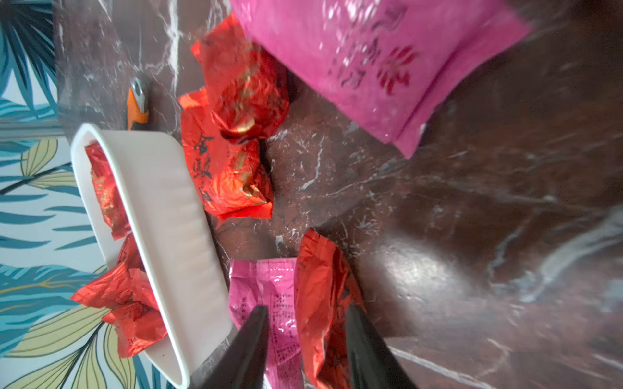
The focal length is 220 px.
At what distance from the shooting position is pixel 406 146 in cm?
9.5

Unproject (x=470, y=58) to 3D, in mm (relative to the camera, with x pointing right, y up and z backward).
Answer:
(54, 40, -71)

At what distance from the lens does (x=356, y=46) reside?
0.250ft

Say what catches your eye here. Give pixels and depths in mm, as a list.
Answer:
- pink sachet [269,290]: 157 mm
- loose red sachet [320,297]: 113 mm

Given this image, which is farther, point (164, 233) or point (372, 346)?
point (164, 233)

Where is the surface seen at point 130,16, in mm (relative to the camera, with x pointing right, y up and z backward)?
(-180, 168, -224)

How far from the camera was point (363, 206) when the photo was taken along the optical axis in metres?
0.125

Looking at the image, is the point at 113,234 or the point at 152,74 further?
the point at 113,234

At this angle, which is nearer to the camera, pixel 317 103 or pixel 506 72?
pixel 506 72

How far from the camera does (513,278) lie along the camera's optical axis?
93 millimetres

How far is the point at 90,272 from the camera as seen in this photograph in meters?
0.541

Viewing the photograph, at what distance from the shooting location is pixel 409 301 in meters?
0.123

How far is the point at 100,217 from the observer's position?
27.0cm

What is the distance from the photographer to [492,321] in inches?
4.00

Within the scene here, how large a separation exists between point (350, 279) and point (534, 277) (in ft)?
0.259

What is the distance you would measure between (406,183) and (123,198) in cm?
19.6

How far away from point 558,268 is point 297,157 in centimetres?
12.9
